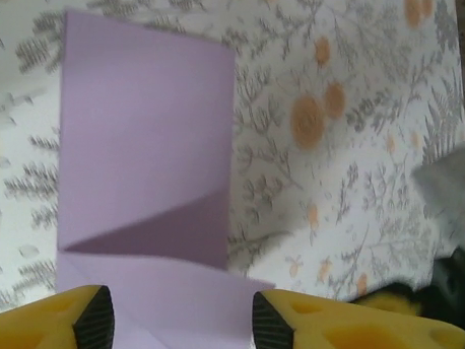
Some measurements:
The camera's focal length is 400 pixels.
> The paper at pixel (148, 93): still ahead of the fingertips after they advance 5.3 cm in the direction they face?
Yes.
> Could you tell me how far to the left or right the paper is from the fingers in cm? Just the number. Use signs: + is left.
2.3
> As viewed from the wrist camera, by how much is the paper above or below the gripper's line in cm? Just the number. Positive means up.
1.6
